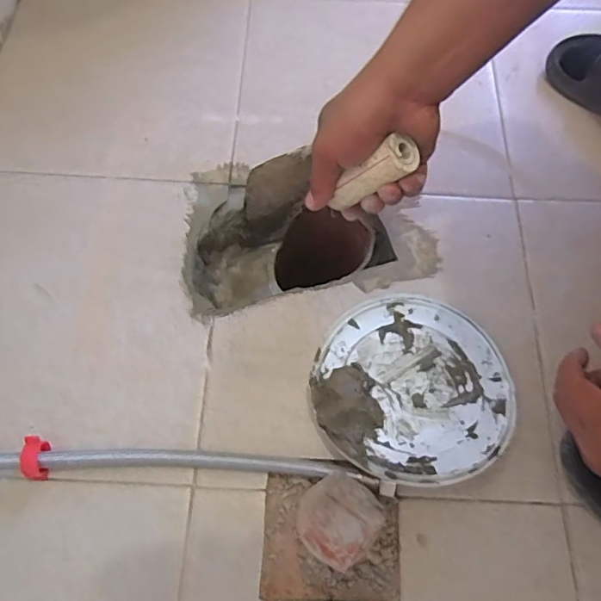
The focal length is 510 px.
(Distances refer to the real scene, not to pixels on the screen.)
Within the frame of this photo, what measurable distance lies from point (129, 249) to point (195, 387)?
15.9 centimetres

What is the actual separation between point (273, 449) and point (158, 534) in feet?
0.36

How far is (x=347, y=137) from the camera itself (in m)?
0.37

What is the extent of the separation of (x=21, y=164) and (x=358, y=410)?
432mm

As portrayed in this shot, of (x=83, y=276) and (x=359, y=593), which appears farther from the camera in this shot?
(x=83, y=276)

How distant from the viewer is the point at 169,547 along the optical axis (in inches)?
15.70

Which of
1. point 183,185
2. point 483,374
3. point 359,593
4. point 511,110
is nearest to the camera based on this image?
point 359,593

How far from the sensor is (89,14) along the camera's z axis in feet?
2.14

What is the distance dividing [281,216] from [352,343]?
0.17 metres

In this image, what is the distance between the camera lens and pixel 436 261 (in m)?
0.51

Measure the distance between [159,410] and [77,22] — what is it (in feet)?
1.68

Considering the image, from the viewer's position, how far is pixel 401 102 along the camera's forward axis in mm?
356

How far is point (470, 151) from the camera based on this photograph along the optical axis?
0.57 meters

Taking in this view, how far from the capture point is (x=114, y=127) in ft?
1.87

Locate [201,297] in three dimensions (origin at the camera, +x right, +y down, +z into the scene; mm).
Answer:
(-95, -3, 489)

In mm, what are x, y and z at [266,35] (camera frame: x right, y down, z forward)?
(-42, -328, 638)

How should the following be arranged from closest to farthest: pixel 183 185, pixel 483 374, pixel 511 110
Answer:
pixel 483 374
pixel 183 185
pixel 511 110

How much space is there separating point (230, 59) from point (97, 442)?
458 millimetres

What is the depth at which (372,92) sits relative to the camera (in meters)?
0.35

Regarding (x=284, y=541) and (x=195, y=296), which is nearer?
(x=284, y=541)

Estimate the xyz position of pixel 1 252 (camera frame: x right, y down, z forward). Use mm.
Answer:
(-290, -46, 499)

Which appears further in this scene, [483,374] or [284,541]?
[483,374]

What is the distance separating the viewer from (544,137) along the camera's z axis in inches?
23.32
